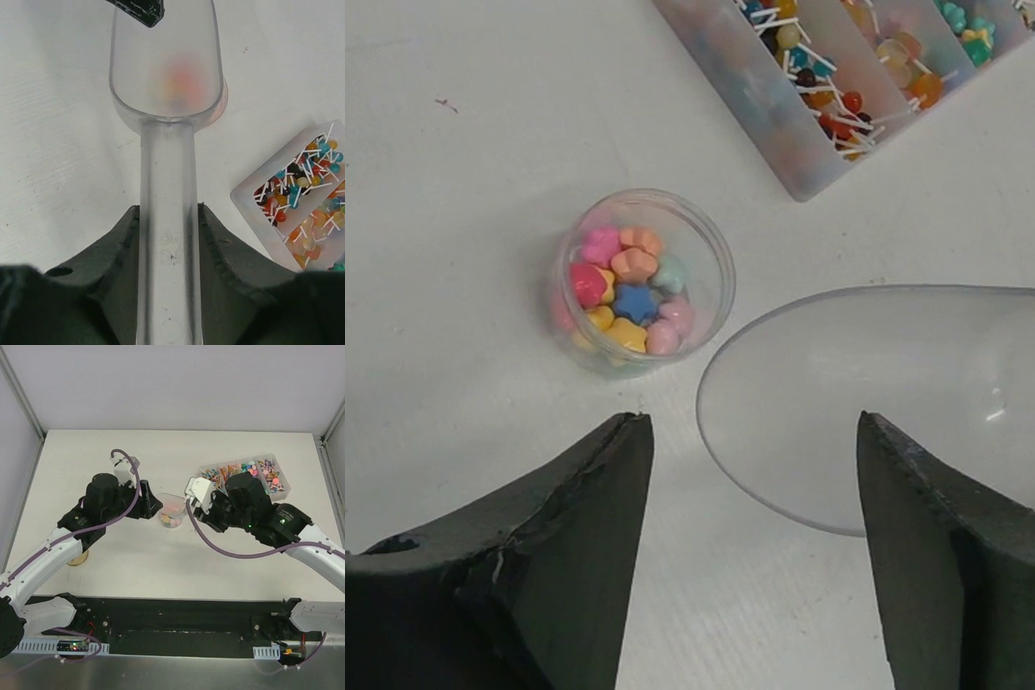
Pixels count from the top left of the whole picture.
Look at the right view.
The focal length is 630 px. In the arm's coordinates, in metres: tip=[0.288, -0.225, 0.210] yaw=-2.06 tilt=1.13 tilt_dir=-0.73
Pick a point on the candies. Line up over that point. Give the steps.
Candies: at (632, 285)
Going straight down, the gripper lands at: (581, 452)
Error right in the picture ~ 0.019 m
Error up in the picture ~ 0.086 m
Picture right, in the arm's axes = (cos(yaw), sin(yaw)) = (cos(-2.06), sin(-2.06)) = (-0.470, -0.883)
Picture up, in the arm's axes = (-sin(yaw), cos(yaw)) = (0.883, -0.470)
Move = error right * picture right + error up * picture up = 0.019 * (-0.470, -0.883) + 0.086 * (0.883, -0.470) = (0.067, -0.057) m
Target = tip + move = (0.288, -0.225) + (0.067, -0.057) = (0.355, -0.282) m
Distance to move = sqrt(0.067**2 + (-0.057)**2) = 0.088 m
Lined up already (within 0.02 m)? 0.088 >= 0.02, so no
